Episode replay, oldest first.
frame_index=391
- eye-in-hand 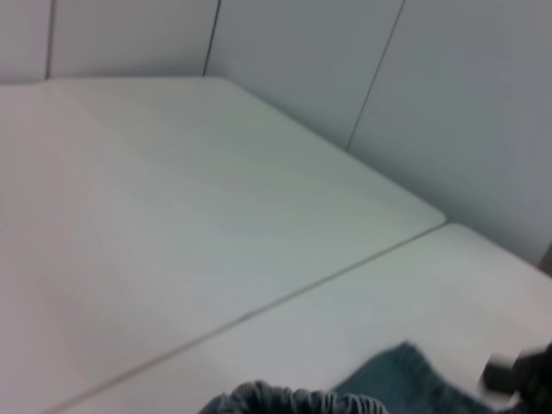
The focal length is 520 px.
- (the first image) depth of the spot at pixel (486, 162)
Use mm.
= 842
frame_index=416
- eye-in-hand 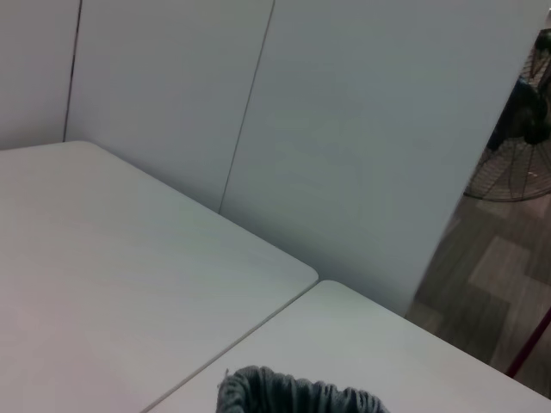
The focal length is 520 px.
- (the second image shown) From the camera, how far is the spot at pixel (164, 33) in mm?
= 932
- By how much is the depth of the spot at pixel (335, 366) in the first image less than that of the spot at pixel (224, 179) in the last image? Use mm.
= 464
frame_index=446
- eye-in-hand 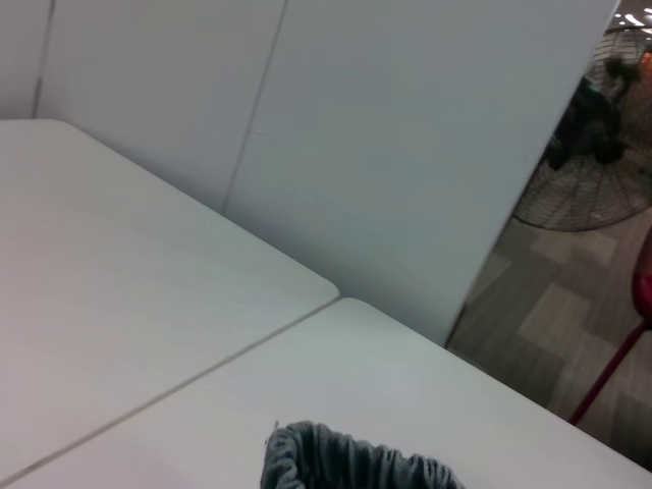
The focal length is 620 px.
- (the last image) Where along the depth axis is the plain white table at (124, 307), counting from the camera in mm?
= 631
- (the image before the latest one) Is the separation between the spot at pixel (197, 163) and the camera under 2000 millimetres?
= Yep.
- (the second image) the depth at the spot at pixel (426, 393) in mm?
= 667
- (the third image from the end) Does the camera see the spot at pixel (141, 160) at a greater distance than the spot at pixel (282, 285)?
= Yep.
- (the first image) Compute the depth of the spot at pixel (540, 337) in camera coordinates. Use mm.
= 635
